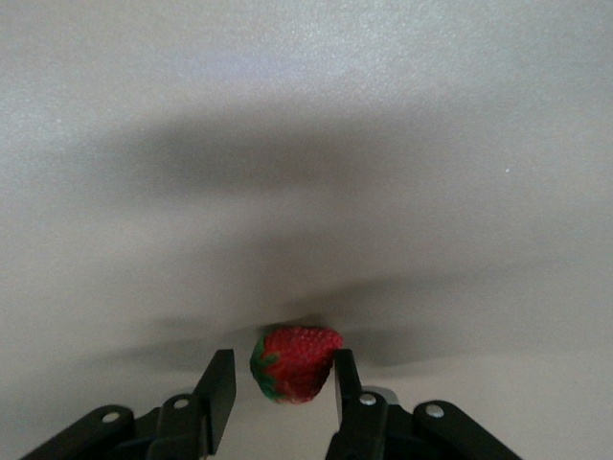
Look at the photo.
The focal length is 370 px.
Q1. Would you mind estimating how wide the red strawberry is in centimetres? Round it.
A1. roughly 3 cm

